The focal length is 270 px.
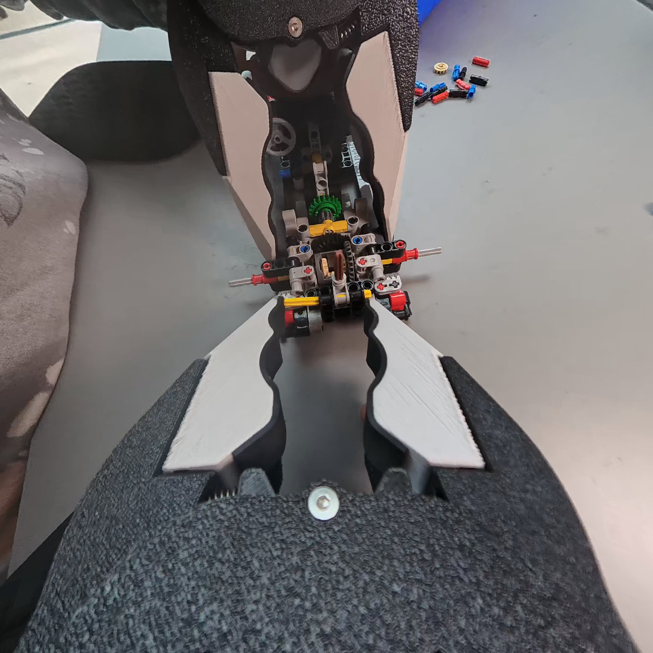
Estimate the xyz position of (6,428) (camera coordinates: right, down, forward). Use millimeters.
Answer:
(-183, 58, 156)

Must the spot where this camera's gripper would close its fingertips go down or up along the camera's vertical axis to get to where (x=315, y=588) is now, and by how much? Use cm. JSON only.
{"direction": "down", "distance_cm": 5.4}

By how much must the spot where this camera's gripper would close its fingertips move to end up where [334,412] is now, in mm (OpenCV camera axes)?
(5, 63, 4)

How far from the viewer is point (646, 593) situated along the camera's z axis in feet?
0.382

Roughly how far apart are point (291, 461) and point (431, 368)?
10.0 cm

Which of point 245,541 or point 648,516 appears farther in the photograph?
point 648,516

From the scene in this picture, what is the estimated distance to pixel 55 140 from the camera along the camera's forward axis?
0.257m

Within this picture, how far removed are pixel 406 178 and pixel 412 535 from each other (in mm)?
236

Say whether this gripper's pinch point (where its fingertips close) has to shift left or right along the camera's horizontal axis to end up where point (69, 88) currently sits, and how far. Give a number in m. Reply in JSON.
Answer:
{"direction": "left", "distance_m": 0.258}

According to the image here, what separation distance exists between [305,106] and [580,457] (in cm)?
26.1

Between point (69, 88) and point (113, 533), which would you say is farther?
point (69, 88)

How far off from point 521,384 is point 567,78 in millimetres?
290

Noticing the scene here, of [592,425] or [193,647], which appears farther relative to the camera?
[592,425]

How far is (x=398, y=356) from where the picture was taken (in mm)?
94

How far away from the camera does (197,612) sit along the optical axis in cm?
4.0

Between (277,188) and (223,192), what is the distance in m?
0.049

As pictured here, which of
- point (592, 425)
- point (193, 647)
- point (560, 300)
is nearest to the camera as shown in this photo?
point (193, 647)

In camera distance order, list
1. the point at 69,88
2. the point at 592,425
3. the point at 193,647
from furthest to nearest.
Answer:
1. the point at 69,88
2. the point at 592,425
3. the point at 193,647

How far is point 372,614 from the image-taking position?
3.9 centimetres

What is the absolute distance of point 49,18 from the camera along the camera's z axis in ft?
6.558

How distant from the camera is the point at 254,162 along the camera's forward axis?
142 millimetres

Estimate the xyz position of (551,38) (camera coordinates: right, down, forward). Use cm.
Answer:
(22.0, -28.2, 26.9)

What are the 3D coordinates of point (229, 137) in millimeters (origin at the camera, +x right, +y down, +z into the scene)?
(-48, -93, 134)

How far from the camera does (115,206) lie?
236 millimetres

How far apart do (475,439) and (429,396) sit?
0.62 inches

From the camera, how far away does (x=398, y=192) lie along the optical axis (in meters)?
0.167

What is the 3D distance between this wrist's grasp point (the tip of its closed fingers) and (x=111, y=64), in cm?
36.5
